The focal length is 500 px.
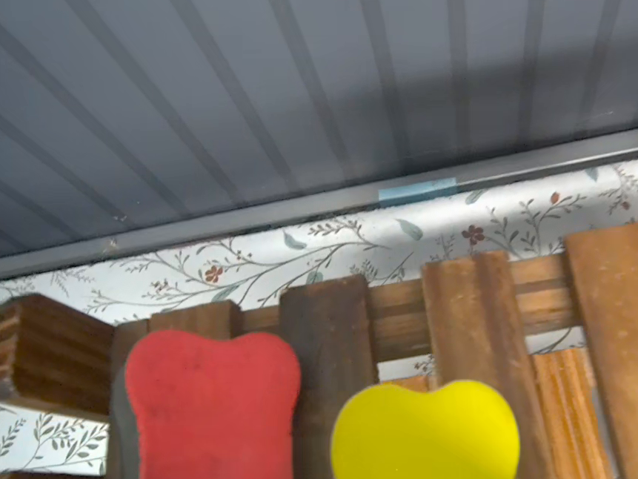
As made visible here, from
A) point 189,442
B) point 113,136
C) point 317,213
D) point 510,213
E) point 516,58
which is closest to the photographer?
point 189,442

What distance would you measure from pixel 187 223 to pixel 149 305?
8.3cm

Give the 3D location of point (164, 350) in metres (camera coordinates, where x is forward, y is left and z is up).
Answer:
(0.122, 0.033, -0.024)

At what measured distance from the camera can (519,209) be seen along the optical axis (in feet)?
1.358

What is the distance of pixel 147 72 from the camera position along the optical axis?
394mm

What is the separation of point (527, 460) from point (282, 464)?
2.23 inches

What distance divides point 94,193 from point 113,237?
0.052 metres

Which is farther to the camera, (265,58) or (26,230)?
(26,230)

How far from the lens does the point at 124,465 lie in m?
0.111

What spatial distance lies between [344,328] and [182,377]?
4.1cm

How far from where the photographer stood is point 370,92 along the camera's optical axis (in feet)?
1.332

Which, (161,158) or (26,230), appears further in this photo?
(26,230)

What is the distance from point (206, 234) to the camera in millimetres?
508

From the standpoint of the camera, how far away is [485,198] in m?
0.429

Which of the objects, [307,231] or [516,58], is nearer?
[516,58]

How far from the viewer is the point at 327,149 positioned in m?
0.463

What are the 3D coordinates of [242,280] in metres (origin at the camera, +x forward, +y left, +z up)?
(0.470, 0.063, -0.037)

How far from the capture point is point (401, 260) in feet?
1.410

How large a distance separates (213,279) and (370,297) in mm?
354

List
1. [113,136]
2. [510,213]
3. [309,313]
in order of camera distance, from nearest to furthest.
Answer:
1. [309,313]
2. [510,213]
3. [113,136]

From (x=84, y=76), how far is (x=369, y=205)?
22.7 cm

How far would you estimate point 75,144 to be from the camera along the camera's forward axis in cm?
45.8

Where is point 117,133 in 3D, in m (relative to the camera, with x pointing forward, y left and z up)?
(0.446, 0.150, 0.075)
